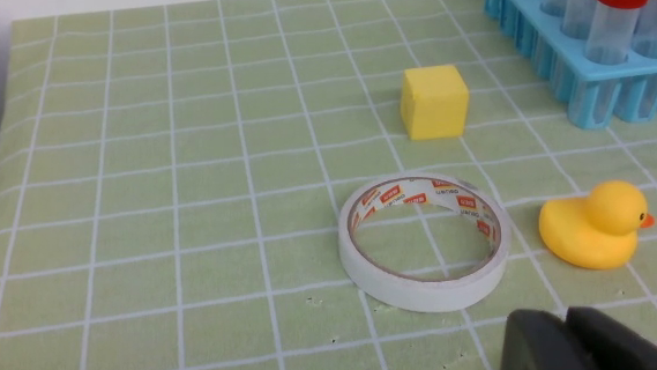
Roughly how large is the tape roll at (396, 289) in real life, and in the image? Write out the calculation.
Actual span: about 9.5 cm
Edges: (339, 232), (508, 252)
Span in the image = sqrt((508 - 339)^2 + (252 - 232)^2) = 170 px
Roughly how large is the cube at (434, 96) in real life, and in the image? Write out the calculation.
Actual span: about 5.1 cm
Edges: (434, 66), (434, 138)
Span in the image = 138 - 66 = 72 px
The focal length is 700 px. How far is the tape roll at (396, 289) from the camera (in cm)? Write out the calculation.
Distance = focal length * actual span / span in the image = 700 * 9.5 / 170 = 39.1 cm
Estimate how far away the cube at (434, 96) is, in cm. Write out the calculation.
Distance = focal length * actual span / span in the image = 700 * 5.1 / 72 = 49.6 cm
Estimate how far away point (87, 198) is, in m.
0.471
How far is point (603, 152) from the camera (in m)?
0.485
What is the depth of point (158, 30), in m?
0.651
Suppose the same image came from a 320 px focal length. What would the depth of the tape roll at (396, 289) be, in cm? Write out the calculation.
Distance = focal length * actual span / span in the image = 320 * 9.5 / 170 = 17.9 cm
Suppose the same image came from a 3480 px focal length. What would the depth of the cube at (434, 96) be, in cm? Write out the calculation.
Distance = focal length * actual span / span in the image = 3480 * 5.1 / 72 = 246.5 cm
